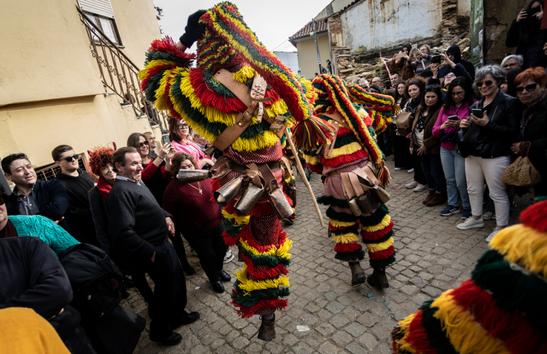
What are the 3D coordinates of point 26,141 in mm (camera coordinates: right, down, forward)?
(-4232, -613, 4891)

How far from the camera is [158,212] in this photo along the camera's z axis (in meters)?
2.74

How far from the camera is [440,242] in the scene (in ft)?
12.4

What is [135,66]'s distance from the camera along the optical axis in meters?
7.82

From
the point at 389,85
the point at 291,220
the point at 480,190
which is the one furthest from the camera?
the point at 389,85

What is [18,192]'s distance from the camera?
123 inches

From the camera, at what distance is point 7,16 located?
4.83 m

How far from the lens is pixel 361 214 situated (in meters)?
2.96

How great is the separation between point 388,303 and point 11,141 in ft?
20.0

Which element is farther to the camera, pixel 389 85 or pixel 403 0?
pixel 403 0

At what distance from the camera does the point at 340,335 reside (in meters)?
2.54

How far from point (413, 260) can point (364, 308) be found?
43.3 inches

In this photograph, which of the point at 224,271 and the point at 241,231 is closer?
the point at 241,231

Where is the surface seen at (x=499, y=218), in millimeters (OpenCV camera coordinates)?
(2962, 546, 3645)

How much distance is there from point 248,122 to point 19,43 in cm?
537

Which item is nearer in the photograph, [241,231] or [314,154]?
[241,231]

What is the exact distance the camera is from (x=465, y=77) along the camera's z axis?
12.9 ft

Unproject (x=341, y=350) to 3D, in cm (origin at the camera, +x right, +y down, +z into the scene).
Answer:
(58, 148, 239)

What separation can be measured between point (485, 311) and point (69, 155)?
437 cm

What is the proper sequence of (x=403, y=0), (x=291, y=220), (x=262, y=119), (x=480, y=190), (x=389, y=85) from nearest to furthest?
(x=262, y=119) → (x=480, y=190) → (x=291, y=220) → (x=389, y=85) → (x=403, y=0)

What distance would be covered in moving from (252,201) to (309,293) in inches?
64.8

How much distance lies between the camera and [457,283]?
2.95m

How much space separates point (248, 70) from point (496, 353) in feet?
6.68
